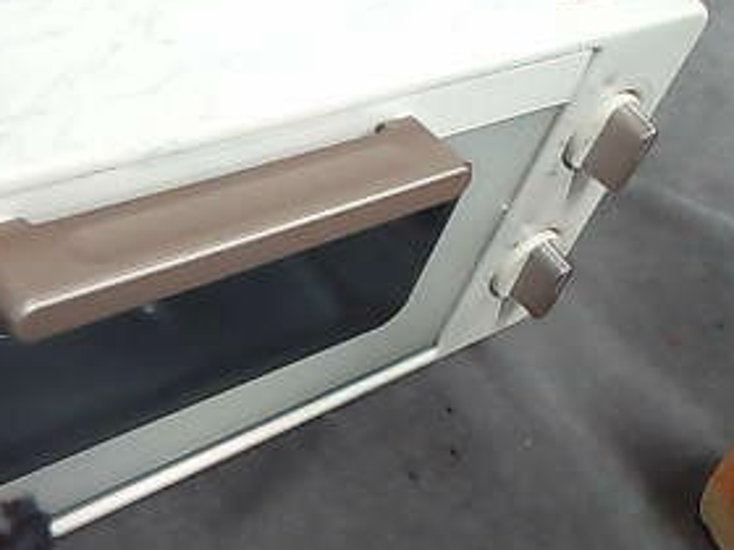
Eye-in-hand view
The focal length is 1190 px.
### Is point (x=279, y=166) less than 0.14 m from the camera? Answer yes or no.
no

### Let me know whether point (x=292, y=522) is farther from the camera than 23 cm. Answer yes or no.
yes

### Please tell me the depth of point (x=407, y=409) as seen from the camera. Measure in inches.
20.7 in

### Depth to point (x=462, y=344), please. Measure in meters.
0.525 m

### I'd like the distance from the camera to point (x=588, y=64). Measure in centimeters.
39.3 cm

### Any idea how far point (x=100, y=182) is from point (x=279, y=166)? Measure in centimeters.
4.9 cm

